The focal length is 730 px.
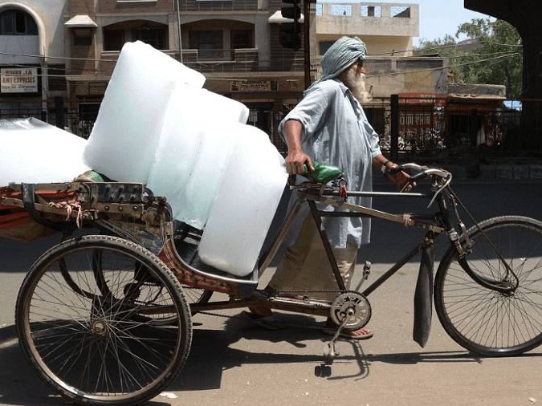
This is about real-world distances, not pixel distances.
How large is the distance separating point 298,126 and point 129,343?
1.45 m

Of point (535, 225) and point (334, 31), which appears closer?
point (535, 225)

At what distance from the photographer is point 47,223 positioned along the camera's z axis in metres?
3.26

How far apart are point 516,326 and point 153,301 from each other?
6.99ft

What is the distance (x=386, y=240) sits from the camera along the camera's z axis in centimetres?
734

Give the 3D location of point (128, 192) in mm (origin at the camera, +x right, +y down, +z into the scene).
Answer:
(-624, -44, 3165)

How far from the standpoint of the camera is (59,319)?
14.1 feet

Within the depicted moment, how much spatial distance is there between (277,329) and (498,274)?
1276mm

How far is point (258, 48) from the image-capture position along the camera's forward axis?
38.1 m

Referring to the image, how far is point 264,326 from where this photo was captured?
4.22 meters

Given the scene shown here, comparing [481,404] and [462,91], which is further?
[462,91]

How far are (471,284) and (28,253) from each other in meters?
4.18

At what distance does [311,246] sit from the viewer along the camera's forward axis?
401cm

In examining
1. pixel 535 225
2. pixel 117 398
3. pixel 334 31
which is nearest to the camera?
pixel 117 398

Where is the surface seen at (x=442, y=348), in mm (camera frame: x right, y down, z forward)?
(921, 781, 3912)

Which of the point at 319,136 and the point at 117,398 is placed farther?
the point at 319,136

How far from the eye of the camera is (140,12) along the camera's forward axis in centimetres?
3849

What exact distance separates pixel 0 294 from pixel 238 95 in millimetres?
32461

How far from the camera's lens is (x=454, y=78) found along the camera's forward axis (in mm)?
51727

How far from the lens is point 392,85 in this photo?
42703 mm

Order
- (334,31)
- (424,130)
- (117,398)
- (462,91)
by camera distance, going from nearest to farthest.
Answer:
1. (117,398)
2. (424,130)
3. (462,91)
4. (334,31)

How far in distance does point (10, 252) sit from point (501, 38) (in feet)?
181

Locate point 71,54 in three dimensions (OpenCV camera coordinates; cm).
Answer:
(-1047, -783, 3807)
